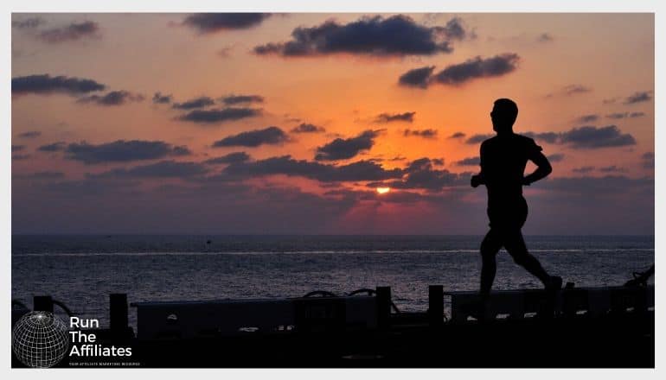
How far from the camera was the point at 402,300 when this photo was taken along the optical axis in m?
78.7

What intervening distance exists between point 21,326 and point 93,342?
1.06 metres

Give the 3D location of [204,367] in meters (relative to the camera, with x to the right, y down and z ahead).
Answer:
(-1.62, 2.25, 11.41)

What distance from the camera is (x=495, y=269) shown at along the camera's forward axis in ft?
51.7

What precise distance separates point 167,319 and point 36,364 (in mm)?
2966

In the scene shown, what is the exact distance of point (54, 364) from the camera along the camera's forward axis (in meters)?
11.9

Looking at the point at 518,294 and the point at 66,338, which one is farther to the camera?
the point at 518,294

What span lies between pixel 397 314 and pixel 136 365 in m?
8.03

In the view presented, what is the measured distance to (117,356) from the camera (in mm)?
12188

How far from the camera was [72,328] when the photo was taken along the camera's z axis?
44.0ft

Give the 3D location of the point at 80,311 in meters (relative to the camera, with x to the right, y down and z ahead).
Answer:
(-21.16, 10.16, 75.44)

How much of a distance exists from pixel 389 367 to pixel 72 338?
185 inches

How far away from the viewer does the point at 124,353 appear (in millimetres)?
12398

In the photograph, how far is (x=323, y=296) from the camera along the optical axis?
16.2m

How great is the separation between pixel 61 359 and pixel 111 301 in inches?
97.8

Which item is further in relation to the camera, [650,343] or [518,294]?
[518,294]

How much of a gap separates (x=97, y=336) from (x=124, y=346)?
1.43 meters

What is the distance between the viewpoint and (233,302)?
1500cm

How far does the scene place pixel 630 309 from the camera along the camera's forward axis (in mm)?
20281

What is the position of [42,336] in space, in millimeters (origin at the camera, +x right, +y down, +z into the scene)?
(-4009, 2025, 12461)
